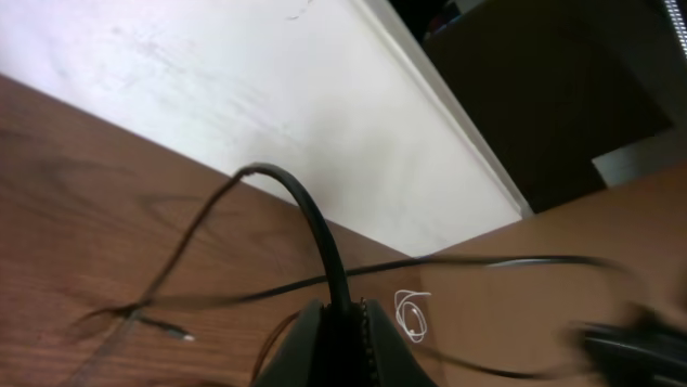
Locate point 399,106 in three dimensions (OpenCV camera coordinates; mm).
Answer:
(87, -136, 552)

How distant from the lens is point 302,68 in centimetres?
46.0

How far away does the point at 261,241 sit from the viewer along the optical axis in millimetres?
631

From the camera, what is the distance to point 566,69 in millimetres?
1014

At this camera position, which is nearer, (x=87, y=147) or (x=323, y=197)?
(x=87, y=147)

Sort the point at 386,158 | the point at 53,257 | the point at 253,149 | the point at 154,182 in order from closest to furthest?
1. the point at 53,257
2. the point at 154,182
3. the point at 253,149
4. the point at 386,158

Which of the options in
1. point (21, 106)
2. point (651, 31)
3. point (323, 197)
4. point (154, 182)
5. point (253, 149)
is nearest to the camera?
point (21, 106)

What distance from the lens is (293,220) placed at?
0.73 m

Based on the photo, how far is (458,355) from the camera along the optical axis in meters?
0.99

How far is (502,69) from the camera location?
113.5 cm

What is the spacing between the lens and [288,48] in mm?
432

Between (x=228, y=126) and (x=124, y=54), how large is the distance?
15.8 centimetres

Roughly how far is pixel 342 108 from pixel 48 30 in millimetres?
353

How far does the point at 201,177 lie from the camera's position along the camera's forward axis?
577 millimetres

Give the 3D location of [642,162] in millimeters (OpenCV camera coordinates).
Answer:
(770, -81, 895)

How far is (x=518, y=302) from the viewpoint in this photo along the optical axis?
0.94 m

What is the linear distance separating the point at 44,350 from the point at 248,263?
0.928 ft

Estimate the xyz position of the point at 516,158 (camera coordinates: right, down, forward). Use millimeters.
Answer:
(519, -104, 1052)

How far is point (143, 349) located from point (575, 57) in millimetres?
1228

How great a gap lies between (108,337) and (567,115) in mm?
1146

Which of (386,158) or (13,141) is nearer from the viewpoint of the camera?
(13,141)

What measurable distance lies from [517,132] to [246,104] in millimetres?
879

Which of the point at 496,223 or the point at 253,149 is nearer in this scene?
the point at 253,149
